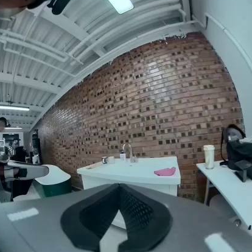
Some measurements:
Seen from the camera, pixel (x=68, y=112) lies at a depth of 1.9 meters.
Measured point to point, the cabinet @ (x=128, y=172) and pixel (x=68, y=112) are 1.9 meters apart.
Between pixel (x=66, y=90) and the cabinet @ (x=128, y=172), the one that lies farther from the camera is pixel (x=66, y=90).
